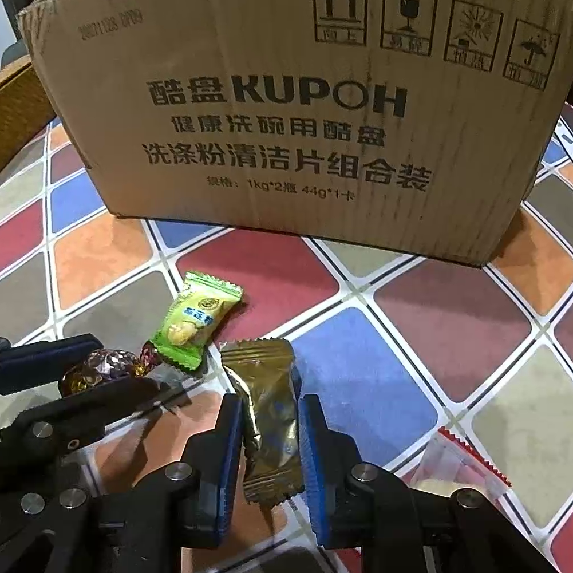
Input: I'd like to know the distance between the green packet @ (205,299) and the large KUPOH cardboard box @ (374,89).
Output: approximately 11 cm
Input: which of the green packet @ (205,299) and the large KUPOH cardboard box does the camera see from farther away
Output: the green packet
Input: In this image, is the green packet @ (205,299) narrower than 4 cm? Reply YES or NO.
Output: YES
